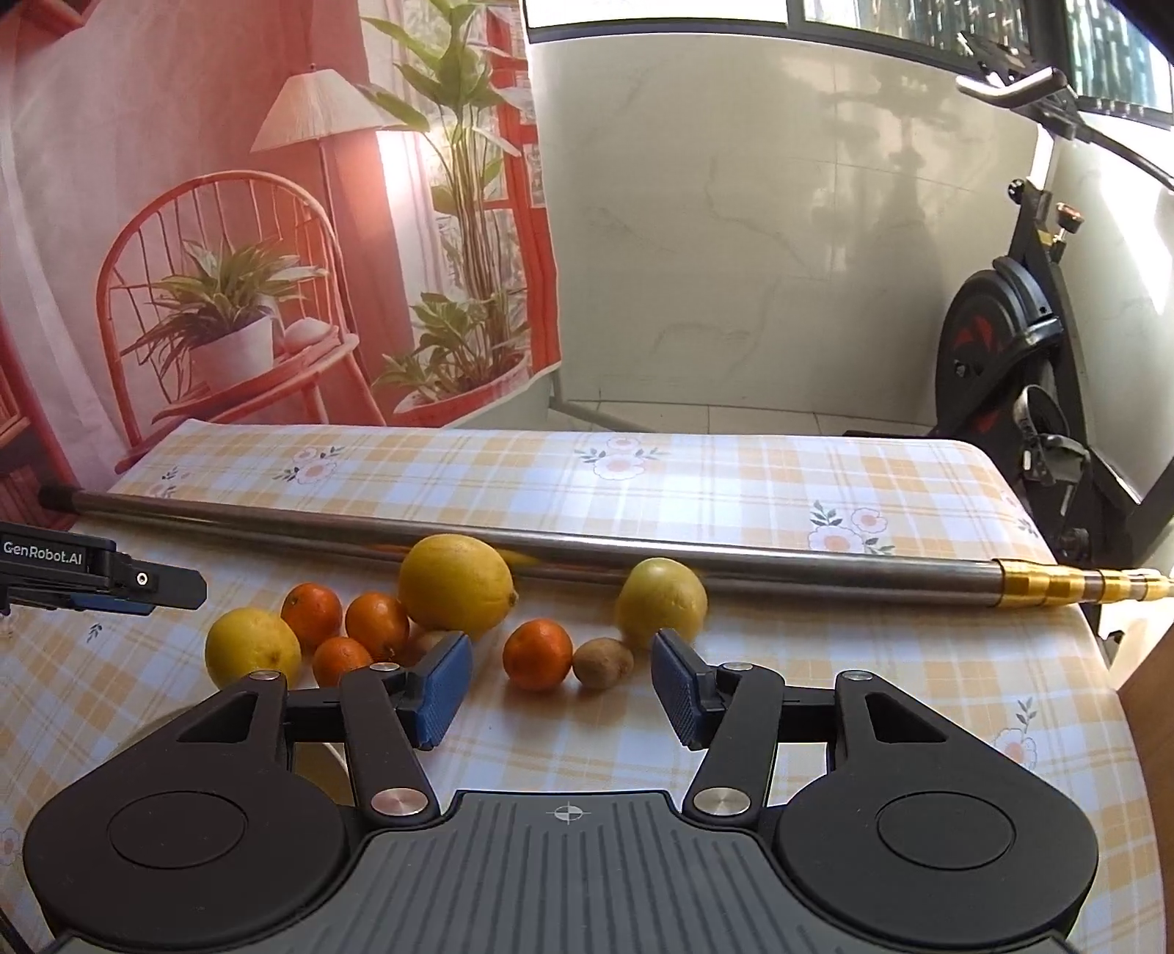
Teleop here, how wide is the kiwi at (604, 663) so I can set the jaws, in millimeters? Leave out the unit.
28
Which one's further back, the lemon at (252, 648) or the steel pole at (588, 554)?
steel pole
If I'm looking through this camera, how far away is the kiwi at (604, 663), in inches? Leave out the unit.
9.9
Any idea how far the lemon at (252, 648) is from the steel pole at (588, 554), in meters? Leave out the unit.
0.189
